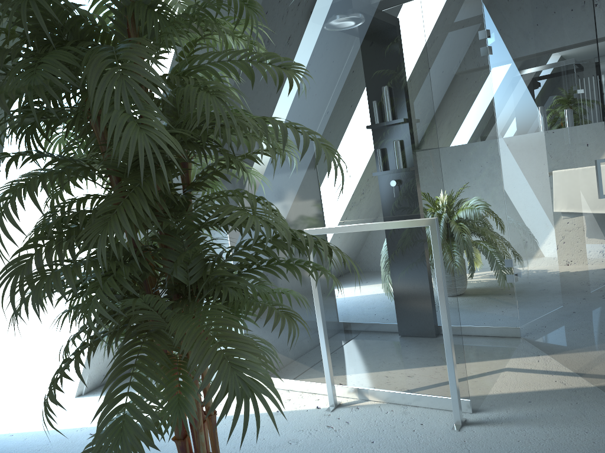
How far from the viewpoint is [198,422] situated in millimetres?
1377

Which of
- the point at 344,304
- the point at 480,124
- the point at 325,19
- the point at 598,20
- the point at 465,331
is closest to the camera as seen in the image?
the point at 325,19

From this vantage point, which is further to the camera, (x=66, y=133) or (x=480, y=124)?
(x=480, y=124)

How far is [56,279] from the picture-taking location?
1.04m

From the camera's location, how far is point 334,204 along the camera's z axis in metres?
2.46

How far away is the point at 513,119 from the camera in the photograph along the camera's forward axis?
8.97ft

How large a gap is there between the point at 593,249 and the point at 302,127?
60.7 inches

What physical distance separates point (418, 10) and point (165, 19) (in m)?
1.21

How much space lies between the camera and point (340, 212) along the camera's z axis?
2446mm

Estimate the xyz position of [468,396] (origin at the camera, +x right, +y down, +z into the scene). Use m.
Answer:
(0.71, 0.72, 2.23)

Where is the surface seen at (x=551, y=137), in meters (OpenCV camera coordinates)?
(1.13, -0.41, 2.37)

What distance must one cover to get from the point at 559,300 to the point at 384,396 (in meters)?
0.96

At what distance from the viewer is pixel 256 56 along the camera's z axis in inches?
56.0

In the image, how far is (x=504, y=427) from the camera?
6.81 feet

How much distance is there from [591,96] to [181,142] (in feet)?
5.32

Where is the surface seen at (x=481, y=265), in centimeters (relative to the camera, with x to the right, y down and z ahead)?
(107, 23, 313)

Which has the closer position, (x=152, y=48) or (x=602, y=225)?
(x=152, y=48)

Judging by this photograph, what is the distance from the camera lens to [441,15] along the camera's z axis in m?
3.04

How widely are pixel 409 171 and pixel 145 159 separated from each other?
1277mm

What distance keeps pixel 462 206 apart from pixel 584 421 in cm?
141

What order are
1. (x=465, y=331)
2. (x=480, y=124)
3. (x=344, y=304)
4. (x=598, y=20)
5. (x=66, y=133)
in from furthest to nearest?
1. (x=598, y=20)
2. (x=465, y=331)
3. (x=480, y=124)
4. (x=344, y=304)
5. (x=66, y=133)

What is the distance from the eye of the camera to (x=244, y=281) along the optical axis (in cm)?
128

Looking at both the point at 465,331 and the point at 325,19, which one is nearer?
the point at 325,19
